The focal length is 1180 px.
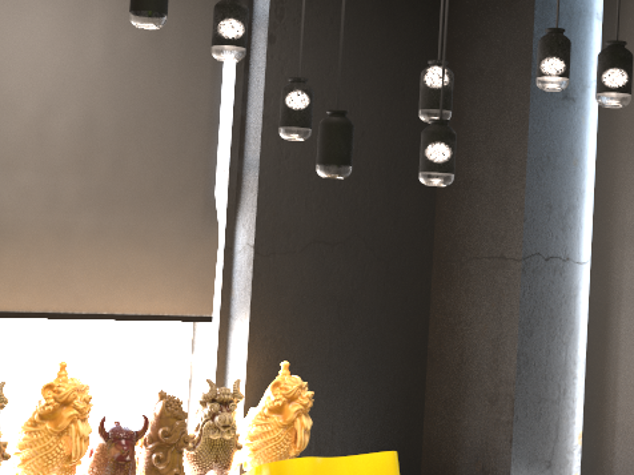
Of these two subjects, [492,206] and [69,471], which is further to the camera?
[492,206]

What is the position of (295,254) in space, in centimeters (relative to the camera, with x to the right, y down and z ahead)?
(-11, 8, 587)

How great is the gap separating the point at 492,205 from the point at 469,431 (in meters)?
1.15

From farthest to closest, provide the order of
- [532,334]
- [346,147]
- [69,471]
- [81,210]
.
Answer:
1. [532,334]
2. [81,210]
3. [69,471]
4. [346,147]

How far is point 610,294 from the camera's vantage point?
5.86m

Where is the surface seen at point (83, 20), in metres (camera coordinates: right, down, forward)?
(-1.10, -1.02, 5.45)

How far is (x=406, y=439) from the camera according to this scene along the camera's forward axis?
6.29m

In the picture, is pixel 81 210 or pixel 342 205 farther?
pixel 342 205

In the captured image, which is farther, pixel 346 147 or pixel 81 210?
pixel 81 210

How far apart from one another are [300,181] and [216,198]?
45 centimetres

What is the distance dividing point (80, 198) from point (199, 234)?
65 centimetres

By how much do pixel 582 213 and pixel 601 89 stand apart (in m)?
1.90

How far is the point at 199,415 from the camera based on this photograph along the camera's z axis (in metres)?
5.23

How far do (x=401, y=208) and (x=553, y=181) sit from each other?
0.81 m

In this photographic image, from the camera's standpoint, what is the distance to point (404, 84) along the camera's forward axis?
621cm

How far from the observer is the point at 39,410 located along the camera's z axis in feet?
15.5

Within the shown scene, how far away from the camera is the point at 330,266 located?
19.7 feet

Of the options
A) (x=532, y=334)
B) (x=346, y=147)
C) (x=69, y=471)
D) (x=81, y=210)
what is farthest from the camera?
(x=532, y=334)

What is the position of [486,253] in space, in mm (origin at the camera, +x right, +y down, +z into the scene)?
(854, 77, 5990)

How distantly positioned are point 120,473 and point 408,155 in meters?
2.34

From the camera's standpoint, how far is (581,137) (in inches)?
235

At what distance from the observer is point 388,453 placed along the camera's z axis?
4.91 m

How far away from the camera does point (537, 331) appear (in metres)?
5.84
